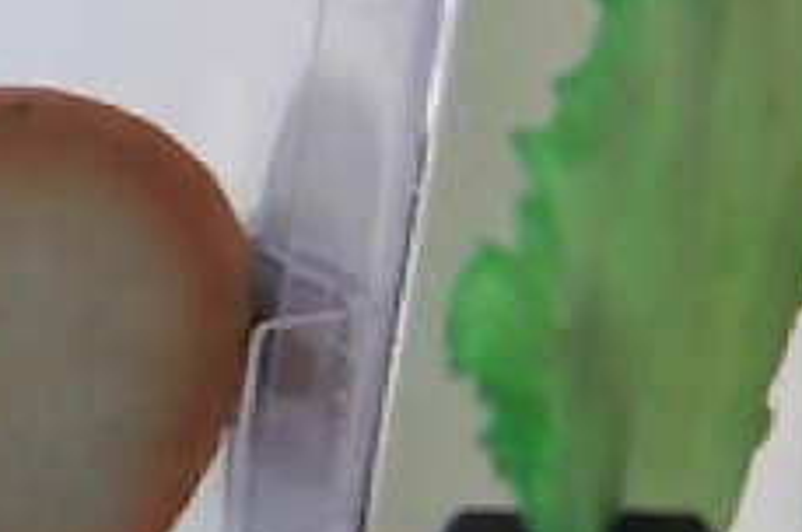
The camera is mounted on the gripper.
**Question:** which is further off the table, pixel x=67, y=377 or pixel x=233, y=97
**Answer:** Pixel x=67, y=377.

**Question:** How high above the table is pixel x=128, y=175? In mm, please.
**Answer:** 35mm.

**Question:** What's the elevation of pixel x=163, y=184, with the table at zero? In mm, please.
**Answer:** 28mm.

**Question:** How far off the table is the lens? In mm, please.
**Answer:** 191mm.

